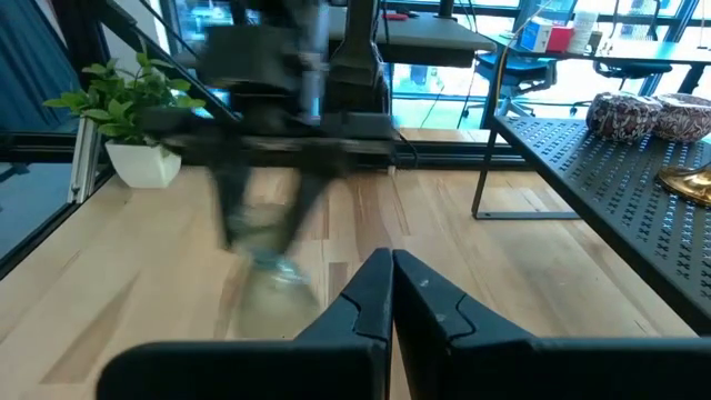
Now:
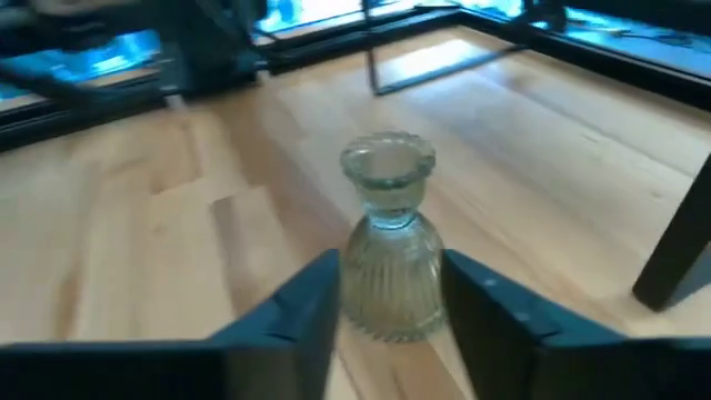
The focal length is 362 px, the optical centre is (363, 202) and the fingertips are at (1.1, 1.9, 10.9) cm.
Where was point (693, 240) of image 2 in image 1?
out of view
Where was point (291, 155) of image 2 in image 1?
[396, 246]
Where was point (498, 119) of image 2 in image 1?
[567, 276]
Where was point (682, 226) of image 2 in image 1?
out of view
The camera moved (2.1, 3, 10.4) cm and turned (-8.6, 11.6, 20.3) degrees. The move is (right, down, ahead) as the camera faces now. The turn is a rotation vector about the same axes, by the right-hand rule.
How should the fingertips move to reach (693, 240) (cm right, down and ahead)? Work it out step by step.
Match in image 1: out of view, so can't triangulate
Estimated depth ≈ 14.9 cm
Right of the camera = (x − centre x) × depth ÷ focal length = (693 − 363) × 14.9 ÷ 362 = 13.6 cm
Down from the camera = (y − centre y) × depth ÷ focal length = (240 − 202) × 14.9 ÷ 362 = 1.6 cm
From the fingertips = (right, down, depth) − fingertips = (13.6, 1.6, 14.9) − (1.1, 1.9, 10.9) = (12.5, -0.3, 4.0) cm
Between the fingers? no
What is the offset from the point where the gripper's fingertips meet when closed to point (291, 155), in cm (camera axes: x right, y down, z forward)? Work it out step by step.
Match in image 1: (396, 246)
Lens distortion: small
Without the rotation = (396, 246) rotated by (8.6, -11.6, -20.3) degrees = (327, 191)
Parallax in x = 327 − 291 = 36 px
Pixels from centre = 327 − 363 = -36 px
Depth = (focal length × move right − pixels from centre × move ahead) ÷ parallax = (362 × 2.1 − (-36) × 10.4) ÷ 36 = (760.2 − (-374.4)) ÷ 36 = 1134.6 ÷ 36 = 31.5 cm
Right of the camera = (x − centre x) × depth ÷ focal length = (291 − 363) × 31.5 ÷ 362 = -6.3 cm
Down from the camera = (y − centre y) × depth ÷ focal length = (155 − 202) × 31.5 ÷ 362 = -4.1 cm
From the fingertips = (right, down, depth) − fingertips = (-6.3, -4.1, 31.5) − (1.1, 1.9, 10.9) = (-7.4, -6.0, 20.6) cm
Between the fingers? no
